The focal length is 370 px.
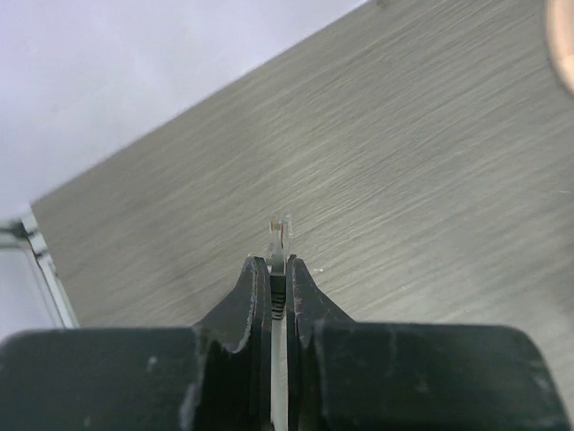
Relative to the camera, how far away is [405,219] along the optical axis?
14.47 inches

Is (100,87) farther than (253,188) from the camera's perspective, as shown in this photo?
No

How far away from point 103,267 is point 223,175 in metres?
0.179

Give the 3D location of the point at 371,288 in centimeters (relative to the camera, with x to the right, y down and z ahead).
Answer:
(8.5, 7.4, 36.7)

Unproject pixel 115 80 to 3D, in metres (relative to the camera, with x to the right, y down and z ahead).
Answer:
(-0.152, -0.120, 0.321)

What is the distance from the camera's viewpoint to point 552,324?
339 millimetres

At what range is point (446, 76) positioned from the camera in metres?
0.373

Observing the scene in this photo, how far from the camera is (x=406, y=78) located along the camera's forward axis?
14.92 inches

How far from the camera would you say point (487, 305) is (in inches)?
13.74

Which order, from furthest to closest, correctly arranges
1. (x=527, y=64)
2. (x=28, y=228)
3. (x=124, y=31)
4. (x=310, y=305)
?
1. (x=28, y=228)
2. (x=527, y=64)
3. (x=124, y=31)
4. (x=310, y=305)

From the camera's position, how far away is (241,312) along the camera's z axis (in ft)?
0.290

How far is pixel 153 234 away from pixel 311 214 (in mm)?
182

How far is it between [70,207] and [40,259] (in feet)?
0.294

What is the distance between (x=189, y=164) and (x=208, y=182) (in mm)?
31

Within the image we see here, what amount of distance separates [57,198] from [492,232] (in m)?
0.490

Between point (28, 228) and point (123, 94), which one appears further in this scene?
point (28, 228)

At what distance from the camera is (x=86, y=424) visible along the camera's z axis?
0.094 ft

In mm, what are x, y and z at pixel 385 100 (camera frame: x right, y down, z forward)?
(103, -119, 380)

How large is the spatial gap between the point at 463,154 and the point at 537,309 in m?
0.164

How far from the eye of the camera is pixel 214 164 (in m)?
0.408

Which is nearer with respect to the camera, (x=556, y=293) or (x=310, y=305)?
(x=310, y=305)

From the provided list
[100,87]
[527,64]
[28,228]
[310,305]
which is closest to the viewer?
[310,305]

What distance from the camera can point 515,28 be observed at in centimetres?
36.5
